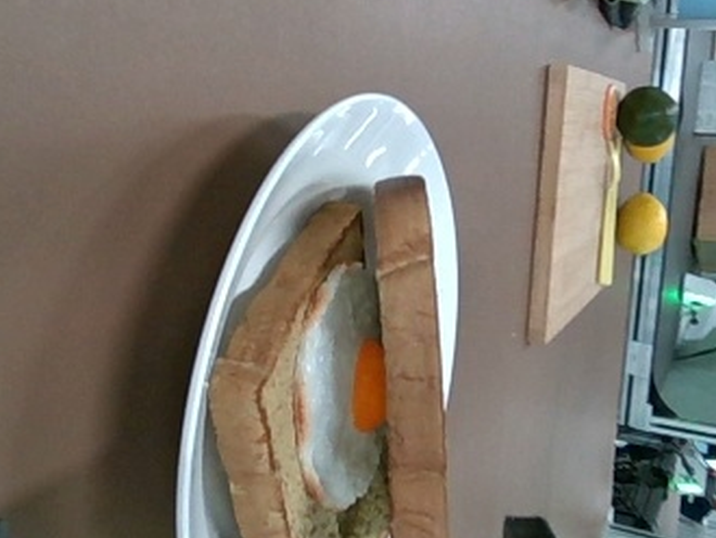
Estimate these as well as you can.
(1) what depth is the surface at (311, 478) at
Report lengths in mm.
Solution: 290 mm
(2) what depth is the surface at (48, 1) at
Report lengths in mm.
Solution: 202 mm
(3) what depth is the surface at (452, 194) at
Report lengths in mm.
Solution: 509 mm
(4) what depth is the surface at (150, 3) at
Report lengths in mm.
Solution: 237 mm
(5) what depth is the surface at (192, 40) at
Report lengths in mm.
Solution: 256 mm
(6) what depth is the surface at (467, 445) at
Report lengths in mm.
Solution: 604 mm
